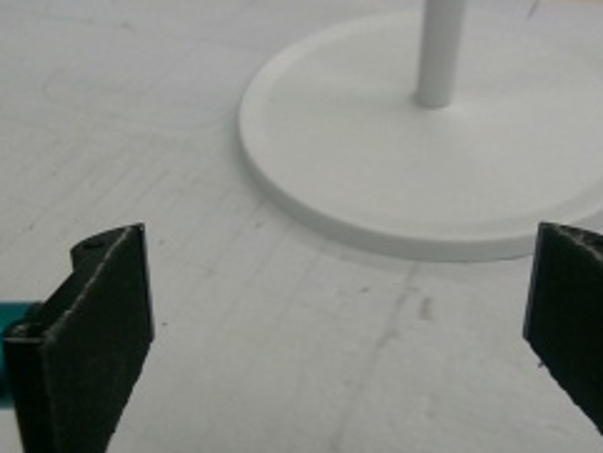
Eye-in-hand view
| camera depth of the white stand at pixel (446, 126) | 27.2 cm |
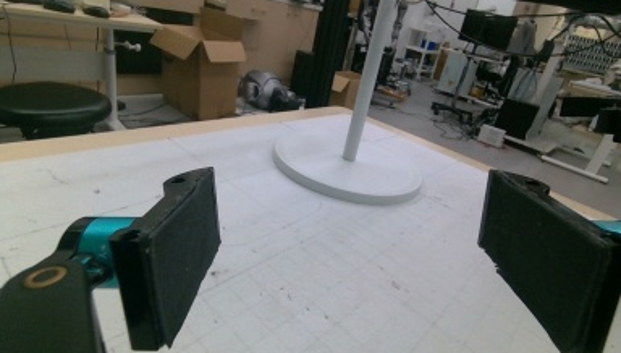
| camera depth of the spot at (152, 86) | 259.1 cm |
